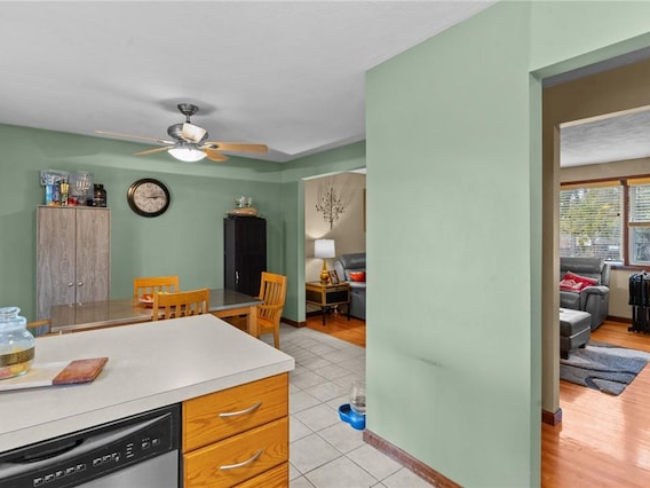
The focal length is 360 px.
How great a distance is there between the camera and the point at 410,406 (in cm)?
215

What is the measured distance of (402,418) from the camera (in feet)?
7.21

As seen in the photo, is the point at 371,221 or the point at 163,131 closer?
the point at 371,221

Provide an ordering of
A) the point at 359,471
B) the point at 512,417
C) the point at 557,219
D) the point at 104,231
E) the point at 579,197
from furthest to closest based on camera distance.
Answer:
the point at 579,197 > the point at 104,231 > the point at 557,219 > the point at 359,471 > the point at 512,417

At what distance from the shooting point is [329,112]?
3.35m

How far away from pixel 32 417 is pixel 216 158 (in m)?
2.76

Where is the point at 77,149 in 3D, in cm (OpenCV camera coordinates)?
(-279, -106, 403)

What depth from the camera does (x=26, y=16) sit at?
1849mm

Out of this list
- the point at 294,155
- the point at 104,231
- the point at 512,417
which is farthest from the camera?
the point at 294,155

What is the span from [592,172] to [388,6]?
19.7ft

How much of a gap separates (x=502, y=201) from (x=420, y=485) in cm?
161

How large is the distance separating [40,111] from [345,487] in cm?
396

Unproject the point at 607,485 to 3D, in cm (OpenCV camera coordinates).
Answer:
(159, 136, 203)

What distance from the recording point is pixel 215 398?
1.12 meters

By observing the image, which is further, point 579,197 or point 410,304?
point 579,197

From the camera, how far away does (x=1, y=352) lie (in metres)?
1.04

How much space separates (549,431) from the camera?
2.59 m

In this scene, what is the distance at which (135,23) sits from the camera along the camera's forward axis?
1.90m

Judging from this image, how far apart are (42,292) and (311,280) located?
3.75m

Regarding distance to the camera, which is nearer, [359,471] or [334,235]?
[359,471]

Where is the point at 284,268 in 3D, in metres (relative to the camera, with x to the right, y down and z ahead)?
(-0.65, 0.39, 5.72)

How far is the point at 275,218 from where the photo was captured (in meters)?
5.72

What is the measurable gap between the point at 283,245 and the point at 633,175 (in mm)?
5586
